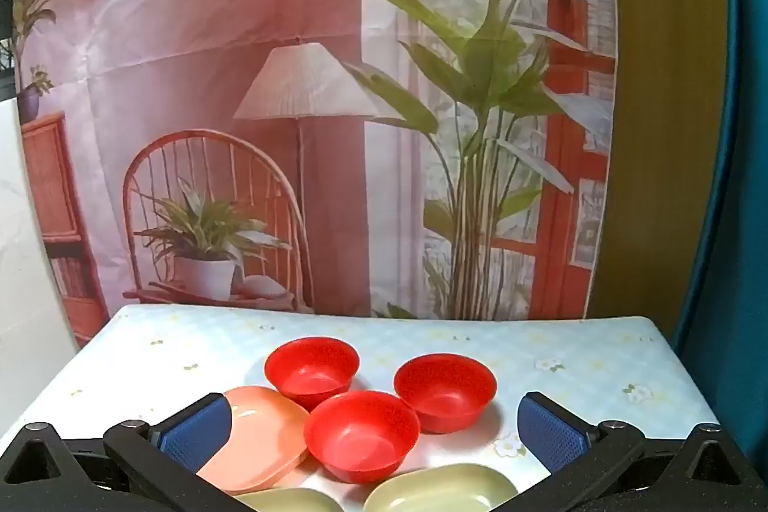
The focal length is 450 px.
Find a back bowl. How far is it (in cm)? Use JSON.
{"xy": [311, 370], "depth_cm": 58.1}
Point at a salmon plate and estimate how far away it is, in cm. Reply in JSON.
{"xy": [257, 441], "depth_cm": 48.3}
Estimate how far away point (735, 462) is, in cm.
6.0
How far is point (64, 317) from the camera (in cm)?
110.5
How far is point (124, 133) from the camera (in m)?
0.734
